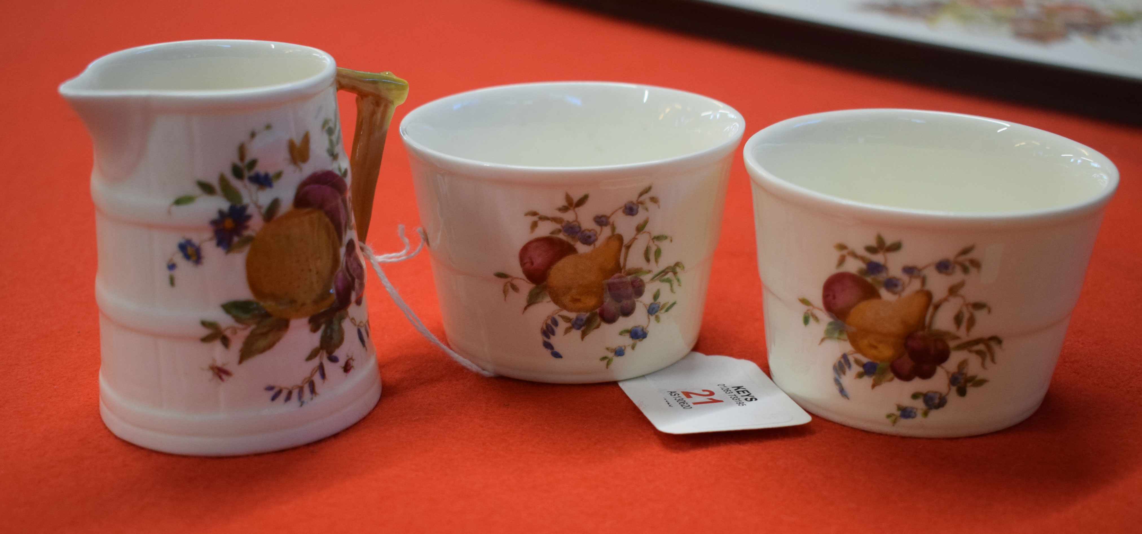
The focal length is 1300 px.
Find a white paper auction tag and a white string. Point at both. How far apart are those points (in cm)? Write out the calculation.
White paper auction tag: at (713, 396), depth: about 32.9 cm
White string: at (401, 301), depth: about 33.7 cm
Offset across the image: about 8.3 cm
Depth offset = 33.7 - 32.9 = 0.8 cm
Total distance = sqrt(offset across the image^2 + depth offset^2) = sqrt(8.3^2 + 0.8^2) = 8.3 cm
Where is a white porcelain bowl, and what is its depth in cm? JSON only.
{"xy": [919, 264], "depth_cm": 29.1}
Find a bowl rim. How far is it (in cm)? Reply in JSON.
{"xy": [917, 214], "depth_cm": 28.6}
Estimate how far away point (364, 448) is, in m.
0.305
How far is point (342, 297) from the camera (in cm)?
30.6
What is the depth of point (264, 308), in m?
0.292
